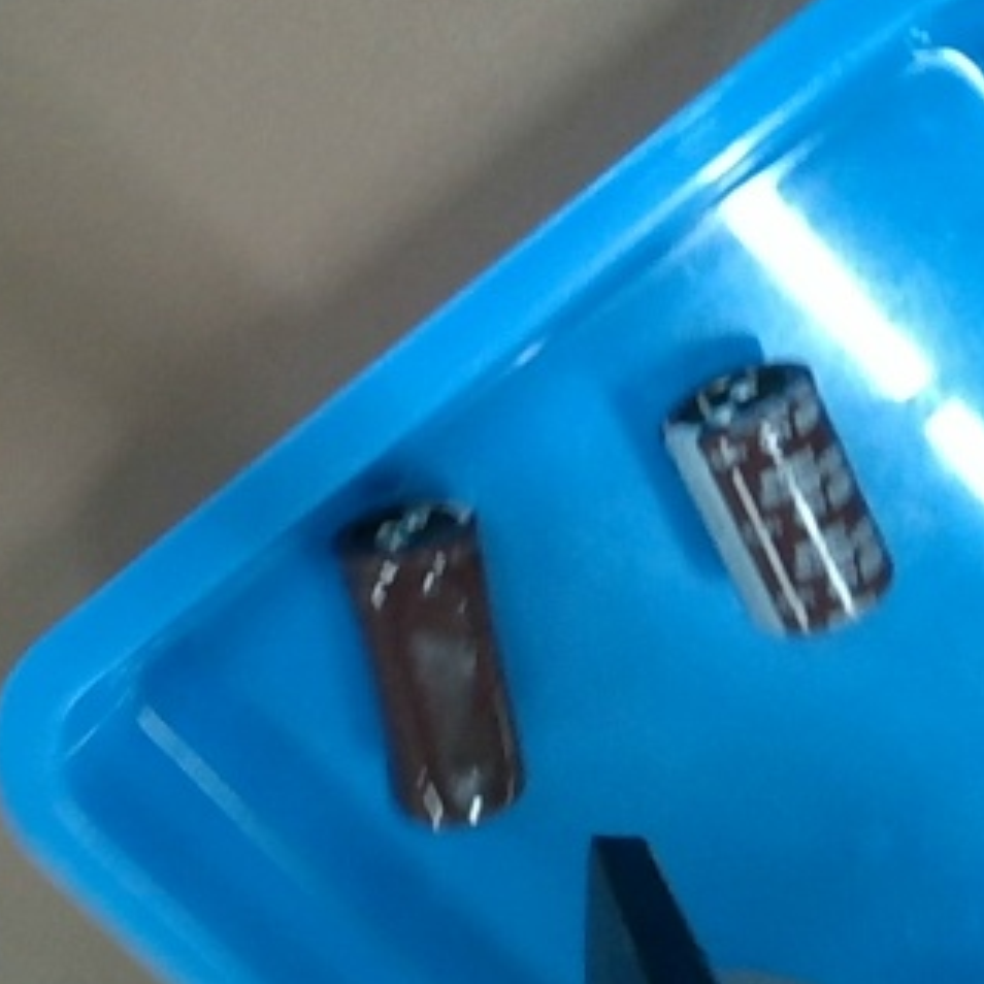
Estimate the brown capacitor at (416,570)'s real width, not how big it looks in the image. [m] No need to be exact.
about 0.02 meters
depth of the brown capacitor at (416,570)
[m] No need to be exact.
about 0.22 meters
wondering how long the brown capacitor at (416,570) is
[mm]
about 65 millimeters
